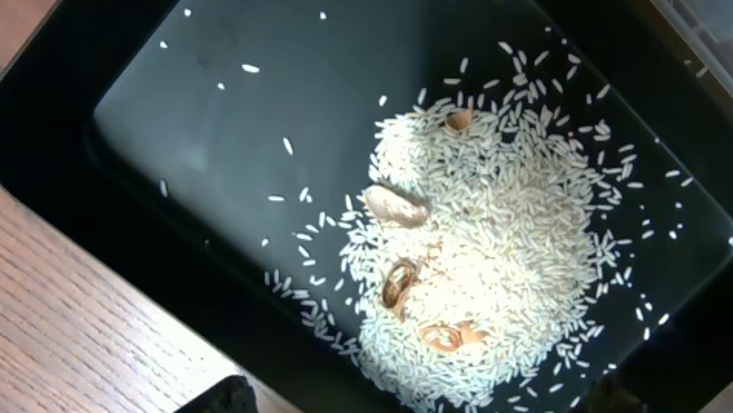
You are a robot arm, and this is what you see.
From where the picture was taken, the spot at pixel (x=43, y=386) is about 241 millimetres away.
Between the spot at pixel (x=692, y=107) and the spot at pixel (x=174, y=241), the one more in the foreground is the spot at pixel (x=692, y=107).
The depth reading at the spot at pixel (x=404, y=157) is 207 millimetres.
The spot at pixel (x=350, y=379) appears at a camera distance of 226 millimetres.
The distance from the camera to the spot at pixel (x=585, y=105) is 201 millimetres.
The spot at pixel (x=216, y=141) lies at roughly 211 millimetres from the camera.
